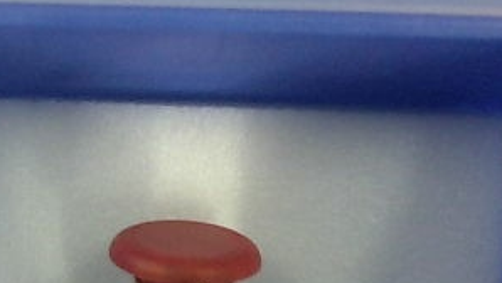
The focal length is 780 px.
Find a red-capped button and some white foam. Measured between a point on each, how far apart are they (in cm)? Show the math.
Red-capped button: at (179, 260), depth ≈ 19.1 cm
White foam: at (376, 214), depth ≈ 22.1 cm
Offset in the image plane ≈ 5.8 cm
Depth offset = 22.1 − 19.1 = 3.0 cm
Distance = √(offset in the image plane² + depth offset²) = √(5.8² + 3.0²) = 6.5 cm
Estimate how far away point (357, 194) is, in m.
0.22
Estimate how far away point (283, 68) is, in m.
0.19
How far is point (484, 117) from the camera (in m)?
0.21
